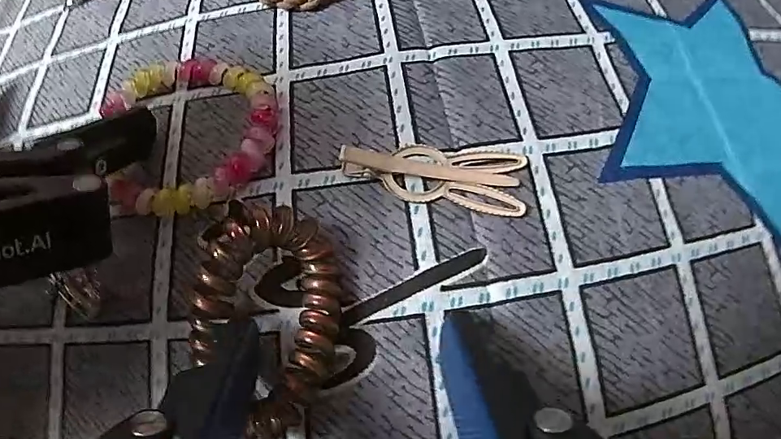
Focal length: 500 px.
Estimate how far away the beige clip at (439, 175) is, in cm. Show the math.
Real size ≈ 5.4 cm
Edge pixels: (341, 163), (518, 186)
Apparent size = sqrt((518 - 341)^2 + (186 - 163)^2) = 178 px
Distance = focal length * real size / apparent size = 500 * 5.4 / 178 = 15.2 cm
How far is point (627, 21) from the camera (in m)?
0.17
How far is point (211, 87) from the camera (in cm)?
17.7
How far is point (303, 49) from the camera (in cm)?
17.8
